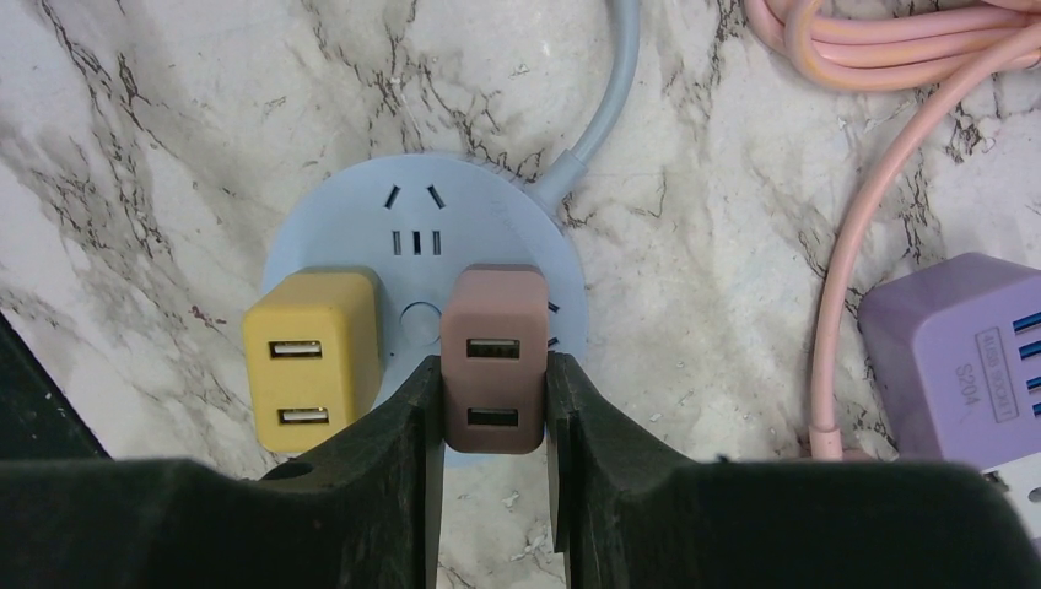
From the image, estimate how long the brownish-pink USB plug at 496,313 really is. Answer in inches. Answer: ~2.0in
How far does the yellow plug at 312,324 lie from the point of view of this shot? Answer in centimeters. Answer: ~12.8cm
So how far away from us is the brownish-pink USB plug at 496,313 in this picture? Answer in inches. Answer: ~4.9in
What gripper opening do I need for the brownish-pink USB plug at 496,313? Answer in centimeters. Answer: ~2.5cm
